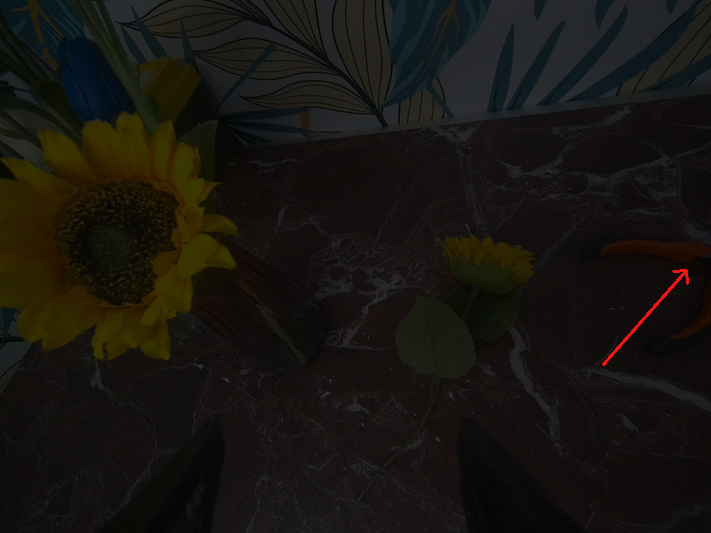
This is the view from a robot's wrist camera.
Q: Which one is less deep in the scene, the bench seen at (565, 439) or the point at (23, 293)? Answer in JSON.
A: {"estimate": "point at (23, 293)"}
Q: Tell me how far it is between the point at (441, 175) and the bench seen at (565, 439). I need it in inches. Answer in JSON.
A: {"estimate_in": 12.3}
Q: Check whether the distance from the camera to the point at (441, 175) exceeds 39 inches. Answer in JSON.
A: {"estimate": false}
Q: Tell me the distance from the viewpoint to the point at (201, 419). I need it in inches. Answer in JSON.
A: {"estimate_in": 14.7}
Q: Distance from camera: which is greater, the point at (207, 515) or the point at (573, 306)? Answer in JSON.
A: {"estimate": "point at (573, 306)"}
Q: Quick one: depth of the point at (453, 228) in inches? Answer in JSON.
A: {"estimate_in": 15.5}
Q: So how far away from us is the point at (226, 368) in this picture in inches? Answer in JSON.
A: {"estimate_in": 15.6}
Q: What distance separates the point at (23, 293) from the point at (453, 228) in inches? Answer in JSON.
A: {"estimate_in": 15.2}
